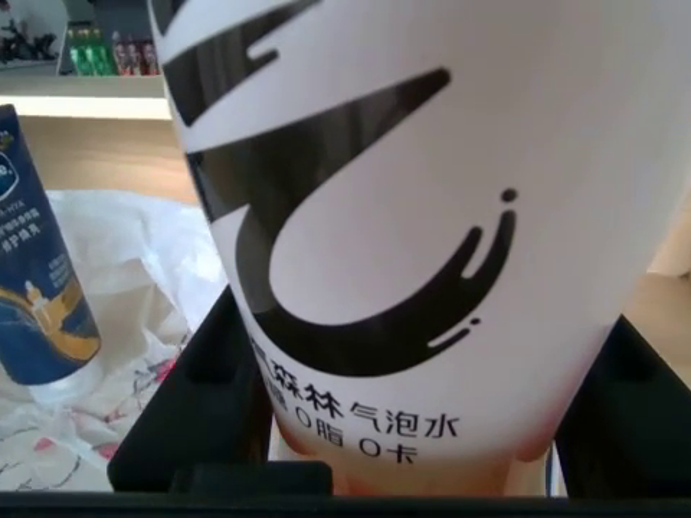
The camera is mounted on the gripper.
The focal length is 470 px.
[request] distance camera the spot at pixel (662, 371)
[reply] Looks like 0.08 m.
[request] Estimate how far from the lens the spot at pixel (340, 140) is.
[reply] Maybe 0.05 m.
[request] How far from the camera would you say the spot at pixel (131, 348) is?
[reply] It's roughly 0.38 m from the lens.
